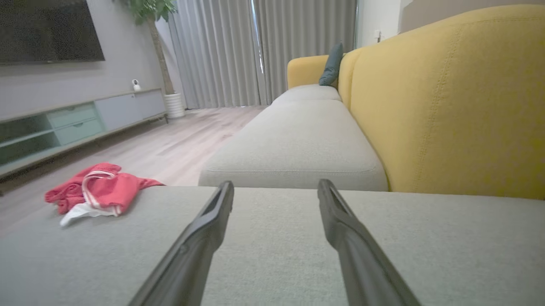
(1) In this picture, how far from the camera is point <63, 86> (inches)? Number only.
Solution: 79.7
(2) what is distance of point <207, 53> to the camera
Measure in inches. Number only.
Solution: 140.7
(3) camera to point <167, 69> distance pls
Measure in inches. Number only.
Solution: 132.6
(4) What's the 3D distance point <207, 53> to point <396, 52> (inches)? Number only.
Solution: 146.9
(5) Of point <280, 115> and point <216, 280>, which lies nearer to the camera?
Solution: point <216, 280>
